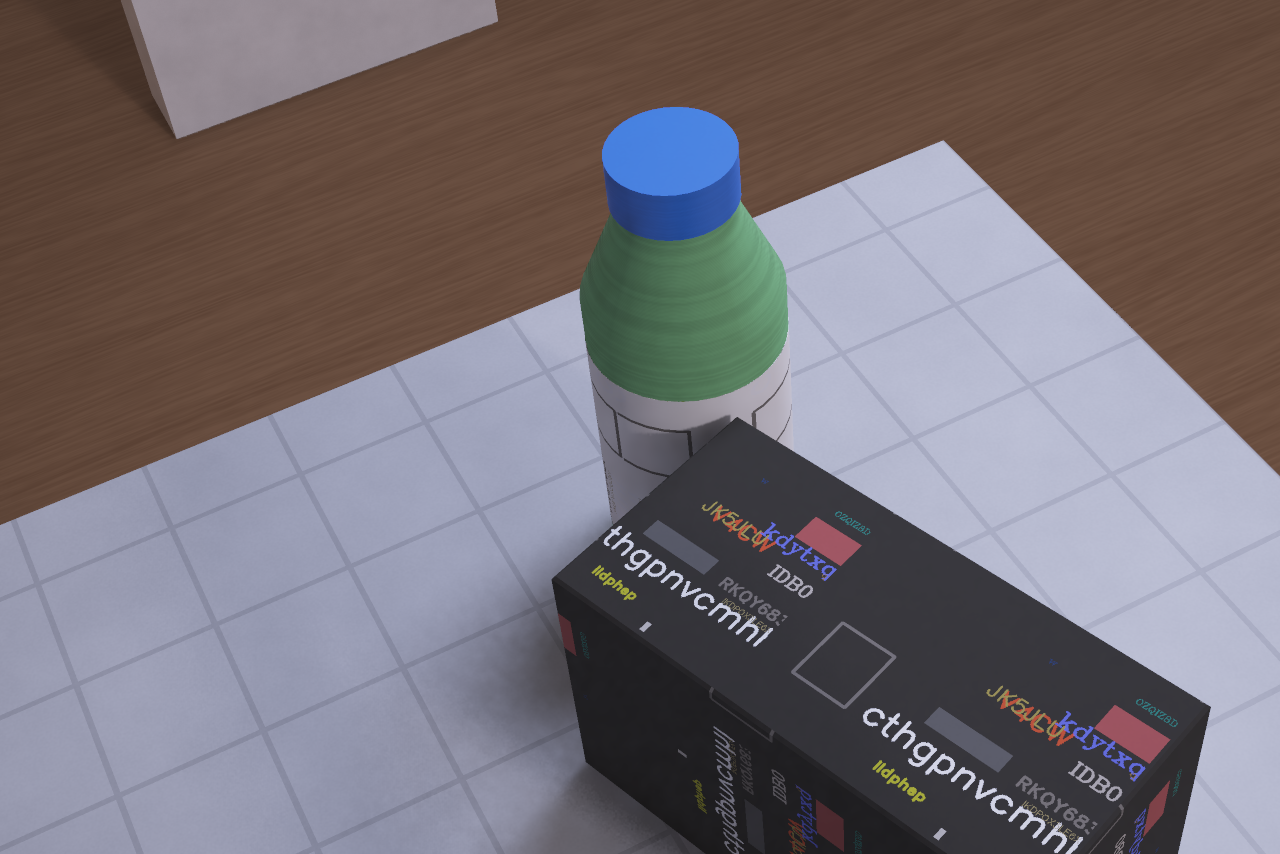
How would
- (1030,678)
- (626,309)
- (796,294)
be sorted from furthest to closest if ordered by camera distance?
(796,294) > (626,309) > (1030,678)

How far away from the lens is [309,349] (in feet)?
5.09

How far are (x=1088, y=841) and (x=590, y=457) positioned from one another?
0.21m

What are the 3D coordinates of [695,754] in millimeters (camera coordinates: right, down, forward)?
(12, 72, 439)

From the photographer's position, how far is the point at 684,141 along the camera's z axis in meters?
0.44

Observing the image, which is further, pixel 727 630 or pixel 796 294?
pixel 796 294

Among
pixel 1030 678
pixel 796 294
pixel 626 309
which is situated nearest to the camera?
pixel 1030 678

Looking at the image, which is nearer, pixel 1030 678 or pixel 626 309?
pixel 1030 678

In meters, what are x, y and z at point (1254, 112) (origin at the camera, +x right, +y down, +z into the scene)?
(0.507, -0.260, 1.648)

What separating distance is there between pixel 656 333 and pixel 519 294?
1.13 metres

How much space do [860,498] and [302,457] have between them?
0.19 metres

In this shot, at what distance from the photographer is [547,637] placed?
1.701 ft

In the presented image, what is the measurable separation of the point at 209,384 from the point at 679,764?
1.14 m

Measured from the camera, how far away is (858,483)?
1.787ft

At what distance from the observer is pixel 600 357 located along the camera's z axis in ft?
1.52

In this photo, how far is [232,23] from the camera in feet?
5.54

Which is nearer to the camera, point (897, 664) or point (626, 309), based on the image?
point (897, 664)

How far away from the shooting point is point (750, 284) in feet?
1.48

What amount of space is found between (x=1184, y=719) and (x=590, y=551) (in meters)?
0.13

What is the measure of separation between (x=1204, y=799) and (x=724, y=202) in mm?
182

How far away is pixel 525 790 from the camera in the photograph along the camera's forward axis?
0.49m

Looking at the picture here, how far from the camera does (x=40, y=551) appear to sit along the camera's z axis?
55.3cm

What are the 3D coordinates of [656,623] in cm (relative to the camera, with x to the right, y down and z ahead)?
(0.4, 4.2, 42.5)
